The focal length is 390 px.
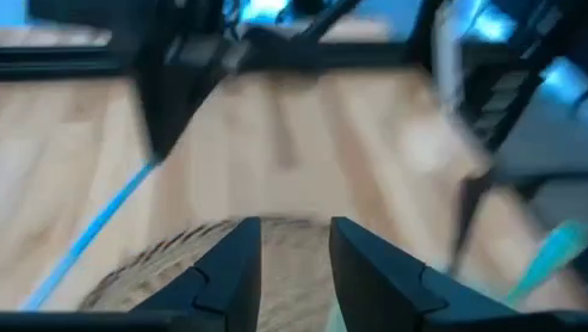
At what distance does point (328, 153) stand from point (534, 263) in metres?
0.26

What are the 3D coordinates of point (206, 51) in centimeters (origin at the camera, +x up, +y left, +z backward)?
(6.8, 5.2, -22.7)

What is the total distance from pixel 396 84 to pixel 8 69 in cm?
58.8

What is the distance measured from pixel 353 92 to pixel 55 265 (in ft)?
1.47

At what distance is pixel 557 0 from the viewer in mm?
653

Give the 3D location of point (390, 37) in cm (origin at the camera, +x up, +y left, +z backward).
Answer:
(22.2, -16.6, -68.6)

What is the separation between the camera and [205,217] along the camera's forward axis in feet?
1.31

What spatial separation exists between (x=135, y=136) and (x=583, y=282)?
0.51 meters

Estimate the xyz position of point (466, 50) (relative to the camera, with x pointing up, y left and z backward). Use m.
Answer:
(0.191, -0.285, -0.665)

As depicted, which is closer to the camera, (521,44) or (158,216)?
(158,216)

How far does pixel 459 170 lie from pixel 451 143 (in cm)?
4.9

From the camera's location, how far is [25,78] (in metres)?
0.55

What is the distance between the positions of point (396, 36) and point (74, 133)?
1.775 ft

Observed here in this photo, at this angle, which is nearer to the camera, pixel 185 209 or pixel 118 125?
pixel 185 209

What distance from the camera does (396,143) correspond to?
512mm

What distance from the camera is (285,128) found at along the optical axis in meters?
0.52

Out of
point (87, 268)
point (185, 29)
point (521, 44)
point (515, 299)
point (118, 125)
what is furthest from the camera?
point (521, 44)

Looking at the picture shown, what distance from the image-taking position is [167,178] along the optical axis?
0.43 meters

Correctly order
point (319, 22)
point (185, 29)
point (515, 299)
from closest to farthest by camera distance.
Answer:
1. point (185, 29)
2. point (515, 299)
3. point (319, 22)

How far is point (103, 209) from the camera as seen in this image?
39.5 centimetres

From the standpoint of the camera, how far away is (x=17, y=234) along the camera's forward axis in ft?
1.19

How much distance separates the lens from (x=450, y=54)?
0.58 metres

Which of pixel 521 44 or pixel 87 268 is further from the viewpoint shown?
pixel 521 44
